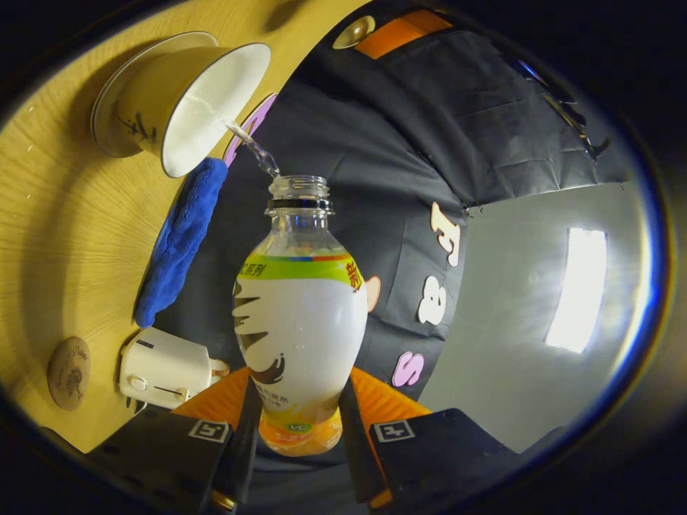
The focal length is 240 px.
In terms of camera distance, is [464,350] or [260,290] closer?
[260,290]

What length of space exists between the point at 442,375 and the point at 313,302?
174.7 centimetres

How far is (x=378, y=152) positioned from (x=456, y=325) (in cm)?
130.1

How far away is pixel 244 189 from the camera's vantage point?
0.676 m

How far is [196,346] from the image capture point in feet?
1.271

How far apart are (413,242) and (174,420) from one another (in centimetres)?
106.6

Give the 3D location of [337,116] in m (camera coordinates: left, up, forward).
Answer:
(-0.004, 0.668, 0.800)

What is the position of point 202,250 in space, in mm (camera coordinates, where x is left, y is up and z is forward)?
(406, 25, 579)

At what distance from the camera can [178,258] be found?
0.329 metres

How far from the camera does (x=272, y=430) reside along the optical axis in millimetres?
92

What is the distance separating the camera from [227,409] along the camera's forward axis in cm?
7.0

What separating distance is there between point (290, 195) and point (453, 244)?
1.338m

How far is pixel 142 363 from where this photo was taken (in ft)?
0.738

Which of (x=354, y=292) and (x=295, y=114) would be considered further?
(x=295, y=114)

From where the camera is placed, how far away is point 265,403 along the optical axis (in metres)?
0.088

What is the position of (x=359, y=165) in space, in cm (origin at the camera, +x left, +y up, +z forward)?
(-8.2, 44.6, 92.0)

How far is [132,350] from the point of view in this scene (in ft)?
0.730

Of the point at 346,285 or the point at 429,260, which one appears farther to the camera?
the point at 429,260

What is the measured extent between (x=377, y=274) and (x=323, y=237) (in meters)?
0.787

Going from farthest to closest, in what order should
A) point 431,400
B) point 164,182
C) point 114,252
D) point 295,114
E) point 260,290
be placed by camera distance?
1. point 431,400
2. point 295,114
3. point 164,182
4. point 114,252
5. point 260,290

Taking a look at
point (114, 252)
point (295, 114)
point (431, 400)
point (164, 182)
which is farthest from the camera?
point (431, 400)

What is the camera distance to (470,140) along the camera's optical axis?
34.80 inches

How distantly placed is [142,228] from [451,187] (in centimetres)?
142.7
